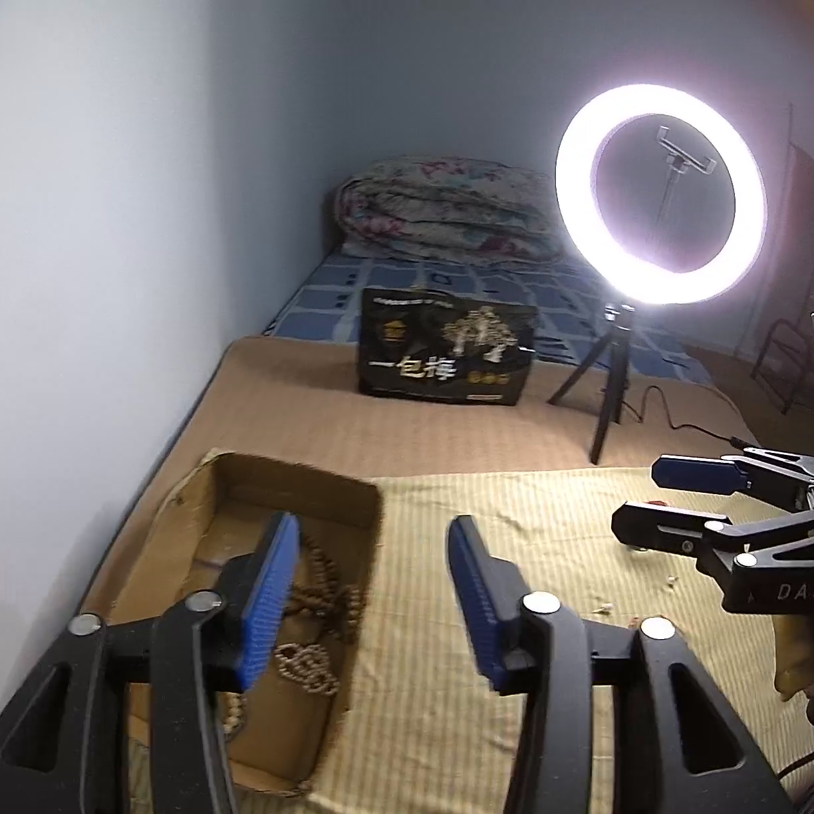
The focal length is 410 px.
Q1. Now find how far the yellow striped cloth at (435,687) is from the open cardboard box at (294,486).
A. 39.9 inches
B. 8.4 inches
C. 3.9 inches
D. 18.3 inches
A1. B.

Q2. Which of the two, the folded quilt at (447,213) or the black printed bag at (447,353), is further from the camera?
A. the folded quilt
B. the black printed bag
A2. A.

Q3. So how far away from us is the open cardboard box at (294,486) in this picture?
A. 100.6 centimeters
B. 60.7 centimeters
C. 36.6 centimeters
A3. C.

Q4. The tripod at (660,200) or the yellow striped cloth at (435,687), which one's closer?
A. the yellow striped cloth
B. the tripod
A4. A.

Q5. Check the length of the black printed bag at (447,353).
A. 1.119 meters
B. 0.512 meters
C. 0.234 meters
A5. C.

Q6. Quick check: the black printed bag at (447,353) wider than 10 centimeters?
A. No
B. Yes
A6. B.

